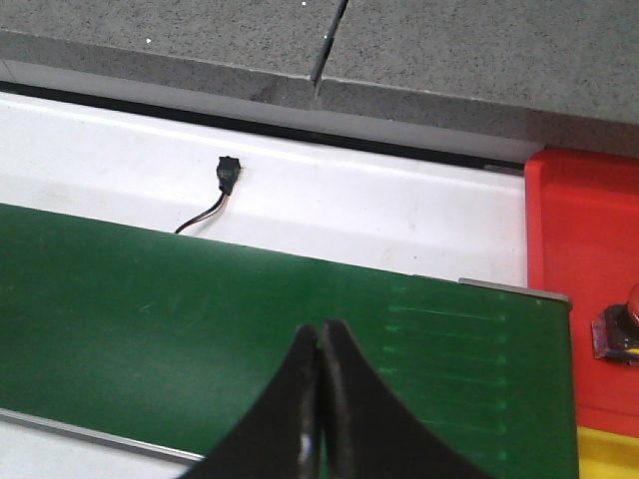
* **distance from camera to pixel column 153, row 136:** 54.0 centimetres
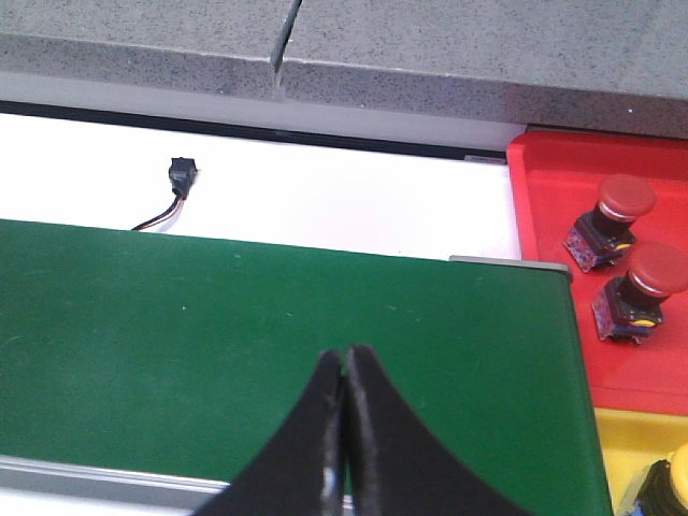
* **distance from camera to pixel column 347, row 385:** 9.6 centimetres
